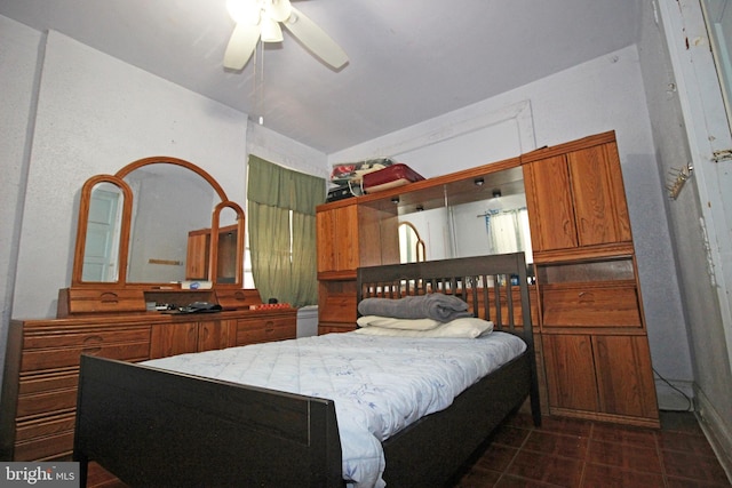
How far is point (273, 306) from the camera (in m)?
2.932
